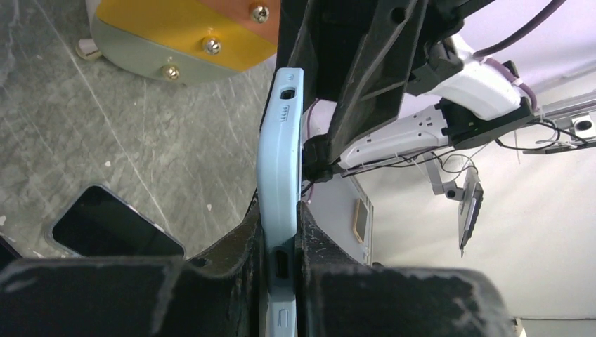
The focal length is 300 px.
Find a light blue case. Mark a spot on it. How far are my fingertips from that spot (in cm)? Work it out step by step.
Where the fingertips would meet: pixel (284, 206), depth ≈ 14.9 cm
Light blue case: pixel (280, 143), depth ≈ 8.8 cm
Ahead = object depth - fingertip depth = 8.8 - 14.9 = -6.1 cm
Right of the fingertips ≈ 0.1 cm
Down from the fingertips ≈ -2.5 cm
Straight-line distance = √(ahead² + right² + down²) = √((-6.1)² + 0.1² + (-2.5)²) = 6.6 cm
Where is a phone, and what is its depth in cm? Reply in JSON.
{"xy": [102, 228], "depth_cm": 32.4}
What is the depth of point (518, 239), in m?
1.30
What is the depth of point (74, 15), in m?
0.37
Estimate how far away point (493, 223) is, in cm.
126.1
